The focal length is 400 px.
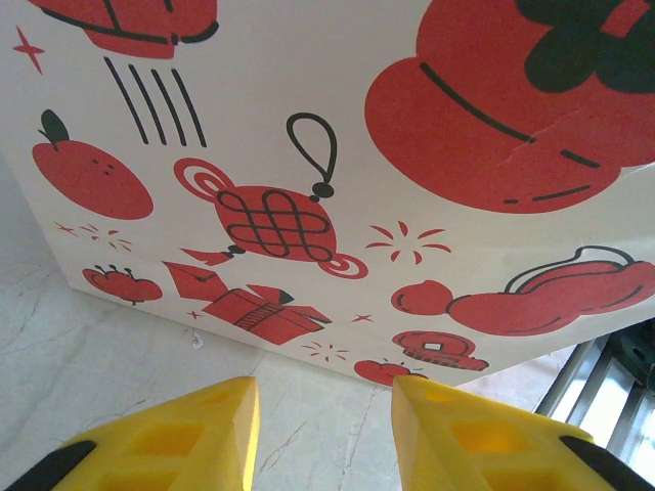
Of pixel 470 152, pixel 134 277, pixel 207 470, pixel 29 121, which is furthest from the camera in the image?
pixel 134 277

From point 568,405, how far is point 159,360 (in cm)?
26.3

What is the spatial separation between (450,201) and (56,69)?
95 millimetres

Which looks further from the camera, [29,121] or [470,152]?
[29,121]

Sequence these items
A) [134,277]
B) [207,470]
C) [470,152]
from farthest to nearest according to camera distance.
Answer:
[134,277] → [470,152] → [207,470]

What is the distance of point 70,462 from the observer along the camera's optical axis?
0.190 ft

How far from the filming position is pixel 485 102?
0.073 m

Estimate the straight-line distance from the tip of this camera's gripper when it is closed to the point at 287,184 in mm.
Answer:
53

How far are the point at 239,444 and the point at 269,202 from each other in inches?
2.42

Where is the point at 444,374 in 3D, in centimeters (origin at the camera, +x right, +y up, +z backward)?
(6.1, -6.3, -19.8)

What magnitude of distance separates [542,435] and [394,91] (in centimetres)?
6.4

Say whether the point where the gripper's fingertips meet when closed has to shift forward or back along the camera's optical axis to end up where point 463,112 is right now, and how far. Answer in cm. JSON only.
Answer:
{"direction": "back", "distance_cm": 1.7}

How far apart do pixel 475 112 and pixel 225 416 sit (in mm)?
72

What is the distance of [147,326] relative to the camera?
0.210 m

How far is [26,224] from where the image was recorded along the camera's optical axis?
0.706ft

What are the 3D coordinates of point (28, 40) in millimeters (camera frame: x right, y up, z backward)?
(-63, 45, -86)

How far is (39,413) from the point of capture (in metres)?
0.178

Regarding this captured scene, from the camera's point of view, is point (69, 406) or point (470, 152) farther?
point (69, 406)

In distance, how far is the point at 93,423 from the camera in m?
0.182

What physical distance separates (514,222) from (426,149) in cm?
3.2

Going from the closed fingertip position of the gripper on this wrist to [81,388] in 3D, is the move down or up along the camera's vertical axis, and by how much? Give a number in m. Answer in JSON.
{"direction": "down", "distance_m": 0.031}

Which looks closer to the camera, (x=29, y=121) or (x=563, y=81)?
(x=563, y=81)

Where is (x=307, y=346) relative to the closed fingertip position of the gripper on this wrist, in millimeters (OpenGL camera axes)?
(-8, -15, -109)

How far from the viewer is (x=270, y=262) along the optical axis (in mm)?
139

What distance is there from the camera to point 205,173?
0.356 feet

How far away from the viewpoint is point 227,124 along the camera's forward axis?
9.3cm

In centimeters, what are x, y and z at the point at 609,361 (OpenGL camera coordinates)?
(21.7, -8.6, -29.9)
